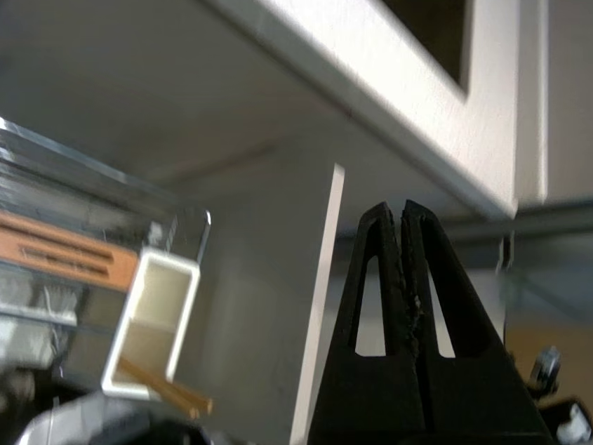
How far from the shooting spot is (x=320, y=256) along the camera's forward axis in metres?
0.456

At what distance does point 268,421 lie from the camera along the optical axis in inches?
16.95

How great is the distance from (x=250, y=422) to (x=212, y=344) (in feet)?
0.391

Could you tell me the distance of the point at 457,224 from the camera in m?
0.718

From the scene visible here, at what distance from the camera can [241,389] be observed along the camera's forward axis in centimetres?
47.4

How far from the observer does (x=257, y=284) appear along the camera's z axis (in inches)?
20.52

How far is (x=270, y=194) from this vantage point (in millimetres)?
573

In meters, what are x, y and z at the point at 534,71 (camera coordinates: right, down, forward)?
(0.383, -0.245, 0.698)

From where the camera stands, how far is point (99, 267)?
20.81 inches

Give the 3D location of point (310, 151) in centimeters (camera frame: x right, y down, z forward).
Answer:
(2.0, -9.5, 61.6)

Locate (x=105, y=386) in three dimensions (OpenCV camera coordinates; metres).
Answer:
(-0.203, 0.177, 0.512)

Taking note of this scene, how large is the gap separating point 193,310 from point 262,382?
0.583 ft

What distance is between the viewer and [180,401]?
1.678ft

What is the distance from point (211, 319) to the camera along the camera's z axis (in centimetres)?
56.2
